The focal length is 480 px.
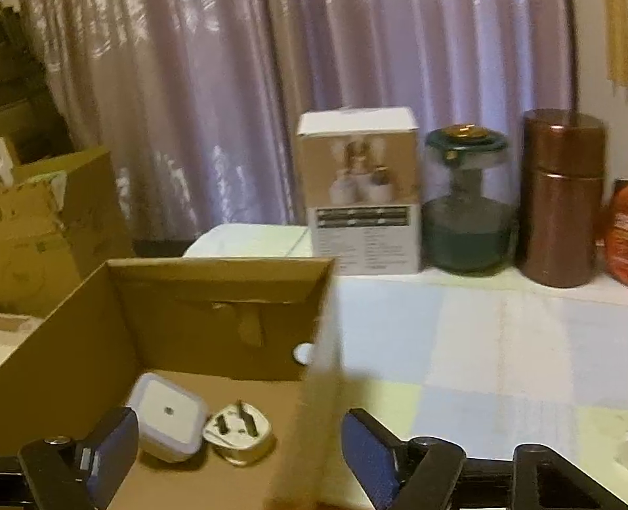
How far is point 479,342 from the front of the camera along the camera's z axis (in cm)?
47.0

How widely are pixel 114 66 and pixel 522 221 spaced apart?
4.988 feet

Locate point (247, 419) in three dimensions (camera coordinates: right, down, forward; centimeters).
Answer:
(-5.0, 12.7, 36.4)

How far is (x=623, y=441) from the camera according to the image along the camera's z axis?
0.311m

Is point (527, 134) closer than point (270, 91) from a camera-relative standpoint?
Yes

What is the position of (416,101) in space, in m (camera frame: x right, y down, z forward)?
(0.308, -0.450, 1.377)

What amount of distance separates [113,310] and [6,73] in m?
1.625

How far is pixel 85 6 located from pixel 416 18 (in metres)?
1.138

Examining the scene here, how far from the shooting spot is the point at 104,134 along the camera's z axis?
1.706m

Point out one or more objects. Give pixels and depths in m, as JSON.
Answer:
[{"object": "green jar", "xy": [468, 201], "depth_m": 0.542}, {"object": "white product box", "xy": [363, 201], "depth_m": 0.560}, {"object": "brown canister", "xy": [564, 201], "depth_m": 0.507}, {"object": "plug", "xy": [242, 434], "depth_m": 0.361}]

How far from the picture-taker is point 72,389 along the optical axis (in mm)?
359

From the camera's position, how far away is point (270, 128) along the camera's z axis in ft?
5.099

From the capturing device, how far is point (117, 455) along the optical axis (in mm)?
99

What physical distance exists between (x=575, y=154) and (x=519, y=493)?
1.674 ft

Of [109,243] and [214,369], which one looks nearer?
[214,369]

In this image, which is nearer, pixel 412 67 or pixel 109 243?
pixel 109 243

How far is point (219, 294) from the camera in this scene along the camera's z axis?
1.340 feet

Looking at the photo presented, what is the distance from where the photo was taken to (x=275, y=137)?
1561 mm
